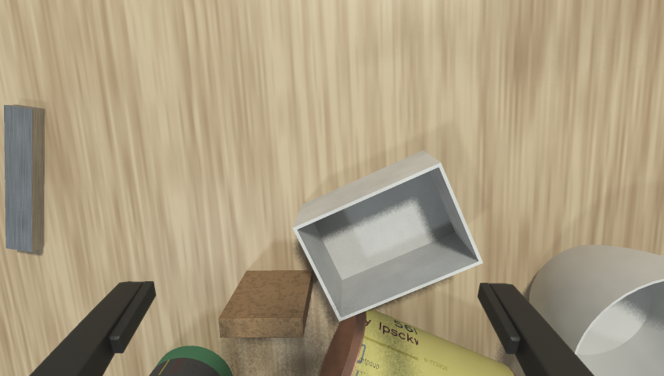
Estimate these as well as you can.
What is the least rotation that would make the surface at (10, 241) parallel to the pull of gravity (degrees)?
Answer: 90 degrees
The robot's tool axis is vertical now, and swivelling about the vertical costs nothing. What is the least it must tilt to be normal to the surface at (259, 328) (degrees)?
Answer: 0 degrees
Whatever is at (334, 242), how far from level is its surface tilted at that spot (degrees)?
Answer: 0 degrees
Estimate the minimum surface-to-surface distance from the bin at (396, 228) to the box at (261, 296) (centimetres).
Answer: 1.4 cm
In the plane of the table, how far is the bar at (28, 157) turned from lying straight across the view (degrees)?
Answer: 82 degrees
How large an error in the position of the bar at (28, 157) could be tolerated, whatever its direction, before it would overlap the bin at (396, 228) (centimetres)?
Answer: 17.5 cm
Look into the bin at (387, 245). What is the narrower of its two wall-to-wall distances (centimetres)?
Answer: 5.7 cm
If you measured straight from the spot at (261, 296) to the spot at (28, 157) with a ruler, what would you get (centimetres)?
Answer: 17.5 cm
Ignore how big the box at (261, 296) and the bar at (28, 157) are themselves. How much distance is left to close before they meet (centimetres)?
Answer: 14.3 cm
